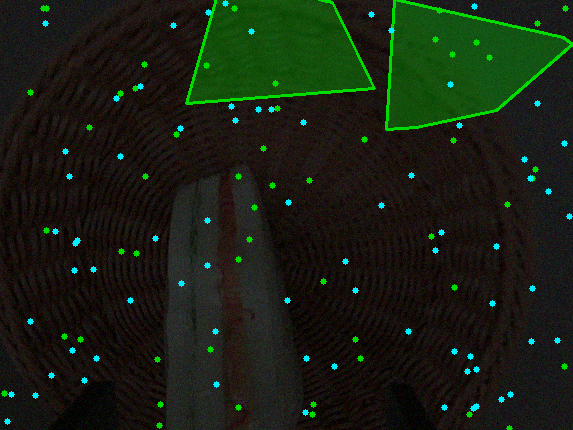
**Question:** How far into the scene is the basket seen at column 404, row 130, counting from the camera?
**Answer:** 25.9 cm

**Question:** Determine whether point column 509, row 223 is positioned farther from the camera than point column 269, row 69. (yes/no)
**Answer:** no

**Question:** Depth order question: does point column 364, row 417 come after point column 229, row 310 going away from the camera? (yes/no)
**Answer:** yes

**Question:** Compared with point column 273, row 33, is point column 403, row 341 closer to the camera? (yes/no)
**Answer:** no

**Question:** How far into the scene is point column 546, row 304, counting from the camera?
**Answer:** 28.8 cm

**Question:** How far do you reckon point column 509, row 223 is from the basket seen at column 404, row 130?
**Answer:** 7.7 cm

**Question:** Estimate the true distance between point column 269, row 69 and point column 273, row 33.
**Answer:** 2.8 cm

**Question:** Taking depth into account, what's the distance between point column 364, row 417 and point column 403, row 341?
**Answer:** 5.3 cm

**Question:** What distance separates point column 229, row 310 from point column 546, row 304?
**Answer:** 20.8 cm

